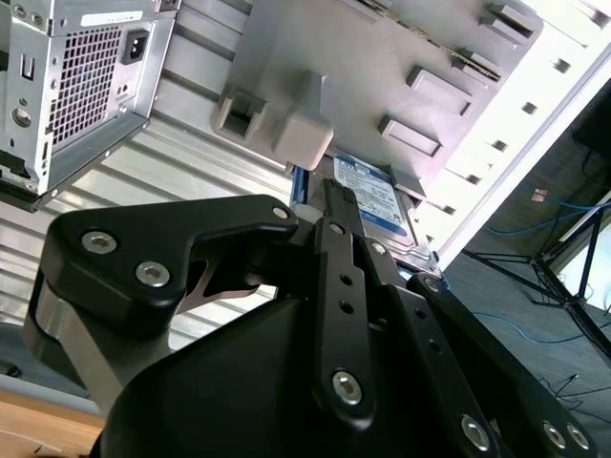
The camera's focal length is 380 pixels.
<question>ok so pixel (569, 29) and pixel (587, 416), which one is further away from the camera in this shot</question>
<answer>Pixel (587, 416).</answer>
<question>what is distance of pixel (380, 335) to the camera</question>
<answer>0.092 m.</answer>
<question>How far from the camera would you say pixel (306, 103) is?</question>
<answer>0.231 m.</answer>
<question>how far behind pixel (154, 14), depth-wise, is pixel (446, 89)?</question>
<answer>0.060 m.</answer>
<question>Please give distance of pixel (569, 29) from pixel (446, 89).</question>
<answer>0.106 m.</answer>
